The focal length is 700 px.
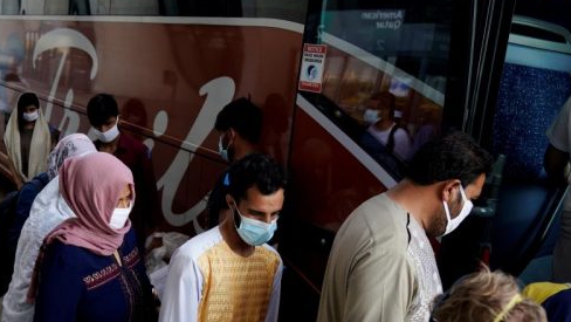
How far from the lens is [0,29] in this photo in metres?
9.12

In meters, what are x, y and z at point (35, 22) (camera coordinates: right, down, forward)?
(-2.77, -1.53, 7.86)

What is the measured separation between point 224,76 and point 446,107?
1.94 meters

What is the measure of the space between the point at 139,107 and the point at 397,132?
2.91 m

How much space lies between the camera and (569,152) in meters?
2.88

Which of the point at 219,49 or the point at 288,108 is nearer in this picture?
the point at 288,108

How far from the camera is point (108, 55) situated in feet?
19.6

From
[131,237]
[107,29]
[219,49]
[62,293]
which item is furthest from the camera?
[107,29]

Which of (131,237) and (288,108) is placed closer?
(131,237)

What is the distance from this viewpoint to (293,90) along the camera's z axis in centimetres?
369

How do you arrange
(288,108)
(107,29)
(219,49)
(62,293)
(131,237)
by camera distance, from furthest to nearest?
(107,29) → (219,49) → (288,108) → (131,237) → (62,293)

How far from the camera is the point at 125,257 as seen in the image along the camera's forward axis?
9.51 feet

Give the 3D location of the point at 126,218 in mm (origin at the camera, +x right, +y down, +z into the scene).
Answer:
(-642, 232, 2864)

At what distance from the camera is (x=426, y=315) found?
84.1 inches

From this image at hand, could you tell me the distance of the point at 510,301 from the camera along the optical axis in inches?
58.1

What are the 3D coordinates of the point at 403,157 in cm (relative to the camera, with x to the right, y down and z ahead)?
(51, -2, 300)

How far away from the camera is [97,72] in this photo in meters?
6.21

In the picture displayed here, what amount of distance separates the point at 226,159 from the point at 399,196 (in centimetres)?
195

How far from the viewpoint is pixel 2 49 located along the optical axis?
29.7 feet

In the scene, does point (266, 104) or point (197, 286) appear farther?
point (266, 104)

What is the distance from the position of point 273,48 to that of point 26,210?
1.57 metres

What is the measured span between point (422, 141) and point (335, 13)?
887 millimetres

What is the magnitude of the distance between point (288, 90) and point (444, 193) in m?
1.67
